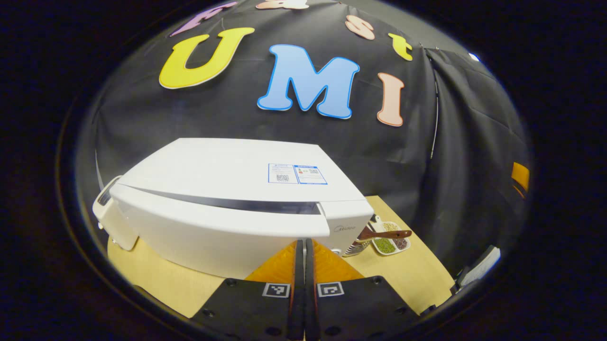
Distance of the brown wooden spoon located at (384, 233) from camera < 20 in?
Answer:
Yes.
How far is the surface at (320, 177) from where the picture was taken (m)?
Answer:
0.237 m.
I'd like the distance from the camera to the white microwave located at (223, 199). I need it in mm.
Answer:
155 mm.
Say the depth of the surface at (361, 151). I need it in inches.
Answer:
24.1 in.
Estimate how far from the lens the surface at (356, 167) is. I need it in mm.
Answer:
636 mm.
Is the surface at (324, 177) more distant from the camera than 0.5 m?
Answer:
No.
